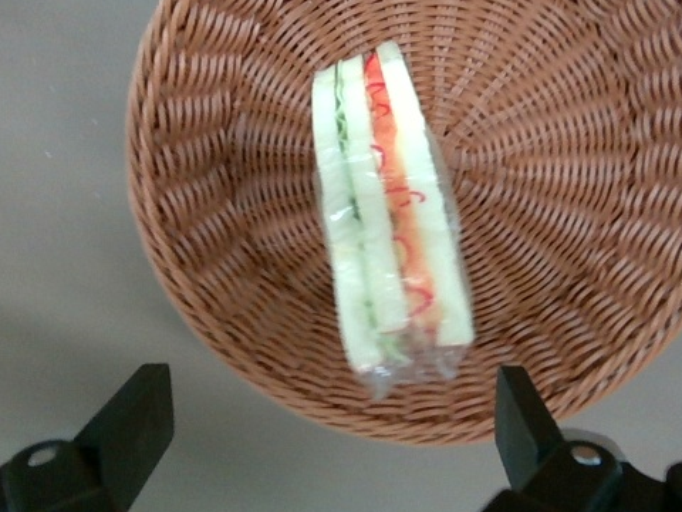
the basket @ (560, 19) target offset from fingertips (millimeters) ... 105 right / 122 up / 136 forward
